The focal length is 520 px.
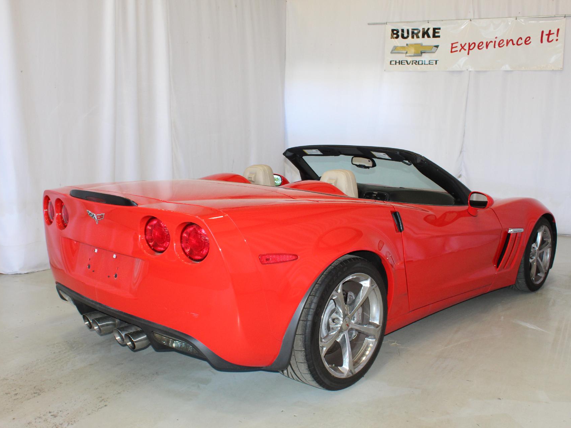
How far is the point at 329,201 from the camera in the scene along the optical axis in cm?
236

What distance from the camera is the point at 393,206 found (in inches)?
101

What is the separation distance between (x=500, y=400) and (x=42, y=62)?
13.8ft

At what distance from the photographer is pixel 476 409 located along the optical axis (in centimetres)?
225

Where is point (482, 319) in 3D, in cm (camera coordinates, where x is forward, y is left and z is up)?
(343, -129, -69)

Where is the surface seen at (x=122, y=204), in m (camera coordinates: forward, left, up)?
(2.11, 0.66, 0.04)

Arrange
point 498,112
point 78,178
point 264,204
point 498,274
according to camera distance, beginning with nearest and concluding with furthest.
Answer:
point 264,204 < point 498,274 < point 78,178 < point 498,112

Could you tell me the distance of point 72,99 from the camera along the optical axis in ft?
15.3

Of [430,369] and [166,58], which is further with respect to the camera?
[166,58]

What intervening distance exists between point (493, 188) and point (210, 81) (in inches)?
162

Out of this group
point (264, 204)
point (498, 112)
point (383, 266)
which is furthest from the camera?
point (498, 112)

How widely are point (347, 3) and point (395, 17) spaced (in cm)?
79

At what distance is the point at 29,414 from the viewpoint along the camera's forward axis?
213 cm

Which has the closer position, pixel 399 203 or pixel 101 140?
pixel 399 203

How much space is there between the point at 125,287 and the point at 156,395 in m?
0.57

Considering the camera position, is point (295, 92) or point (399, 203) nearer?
point (399, 203)

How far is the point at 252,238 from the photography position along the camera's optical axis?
6.31ft

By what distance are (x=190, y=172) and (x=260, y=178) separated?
305 cm

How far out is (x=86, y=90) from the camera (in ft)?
15.7

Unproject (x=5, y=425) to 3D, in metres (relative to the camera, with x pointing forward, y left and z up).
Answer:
(2.05, 1.10, -0.83)

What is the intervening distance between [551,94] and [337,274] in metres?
6.05

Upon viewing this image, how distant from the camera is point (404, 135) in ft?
25.3

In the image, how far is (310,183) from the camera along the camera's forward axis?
284 cm
